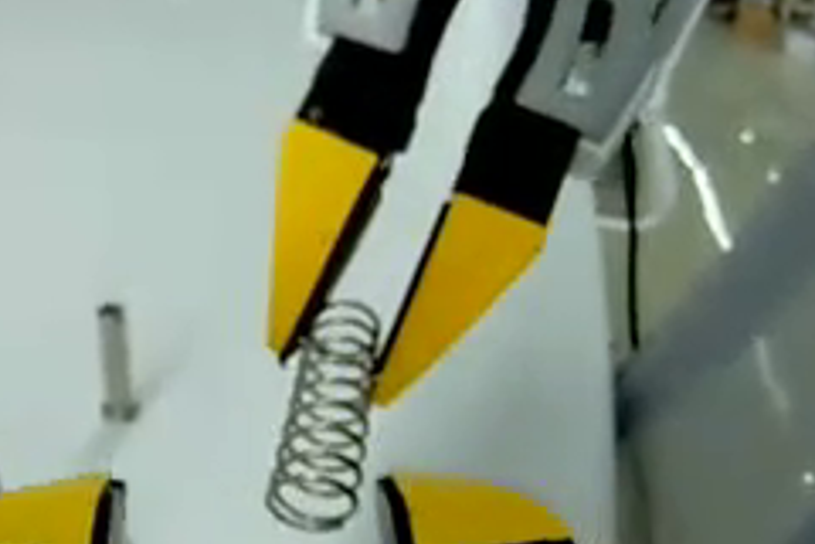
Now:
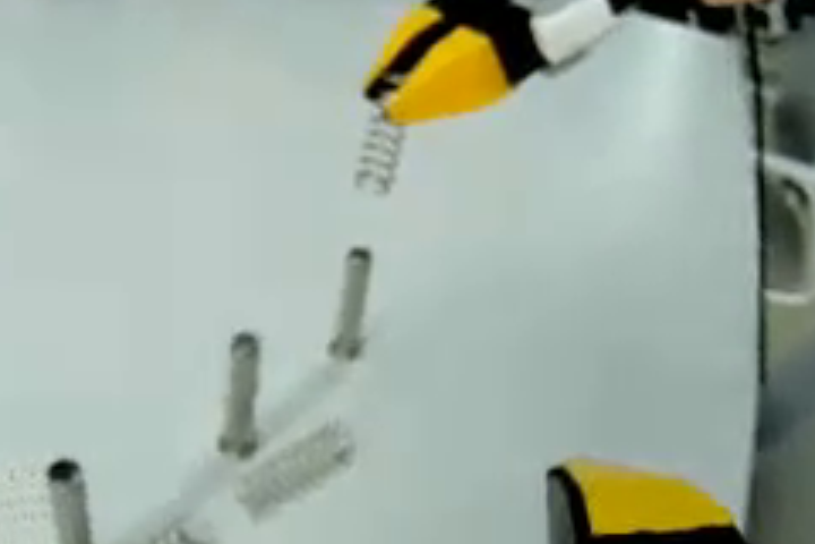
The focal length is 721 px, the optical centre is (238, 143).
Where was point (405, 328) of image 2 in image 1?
[199, 363]
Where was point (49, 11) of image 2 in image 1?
out of view
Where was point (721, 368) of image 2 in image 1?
[575, 351]
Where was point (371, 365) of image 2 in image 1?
[163, 418]
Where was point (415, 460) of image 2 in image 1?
[225, 533]
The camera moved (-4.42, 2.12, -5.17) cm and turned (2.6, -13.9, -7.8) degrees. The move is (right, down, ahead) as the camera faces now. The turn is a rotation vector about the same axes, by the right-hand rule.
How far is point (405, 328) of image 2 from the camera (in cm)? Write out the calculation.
Match in image 1: (199, 363)
Lens distortion: small
Corrected for the turn = (199, 363) rotated by (-2.6, 13.9, 7.8) degrees = (343, 407)
Disparity in y = 407 - 328 = 79 px
Pixels from centre = 407 - 143 = 264 px
Depth = (focal length × move down - pixels from centre × move ahead) / disparity = (721 × 2.12 - 264 × (-5.17)) / 79 = (1528.52 - (-1364.88)) / 79 = 2893.4 / 79 = 36.6 cm
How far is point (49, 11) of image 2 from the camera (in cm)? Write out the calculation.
Match in image 1: out of view, so can't triangulate
Depth ≈ 101.5 cm
